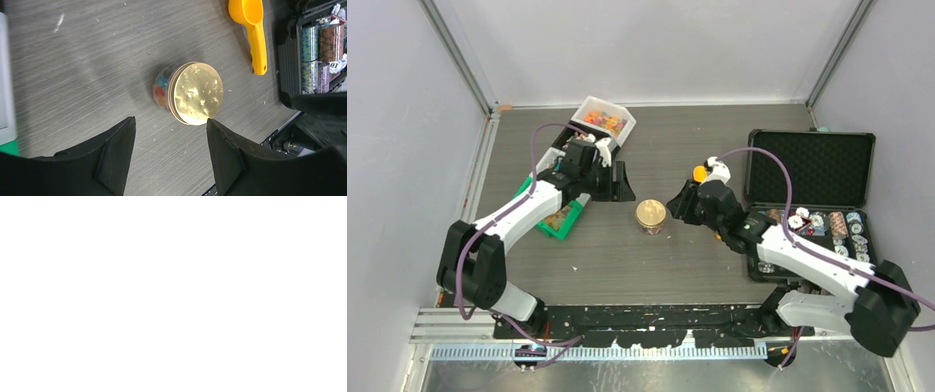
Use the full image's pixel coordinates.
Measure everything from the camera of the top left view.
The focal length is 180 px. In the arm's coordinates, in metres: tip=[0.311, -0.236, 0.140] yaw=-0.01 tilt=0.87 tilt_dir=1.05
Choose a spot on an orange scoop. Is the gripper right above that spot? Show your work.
Orange scoop: at (254, 29)
Where the gripper would land: (128, 101)
Gap right in the image ≈ 0.214 m
Gap up in the image ≈ 0.115 m
Image right, in the arm's axes = (cos(yaw), sin(yaw)) = (cos(-0.01), sin(-0.01)) = (1.000, -0.010)
Image up, in the arm's axes = (-sin(yaw), cos(yaw)) = (0.010, 1.000)
Move = gap right · image right + gap up · image up = 0.214 · (1.000, -0.010) + 0.115 · (0.010, 1.000) = (0.215, 0.113) m
New position = tip + move = (0.311, -0.236) + (0.215, 0.113) = (0.526, -0.123) m
Length of the move = √(0.215² + 0.113²) = 0.243 m
Lined up (within 0.02 m)? 0.243 ≥ 0.02, so no
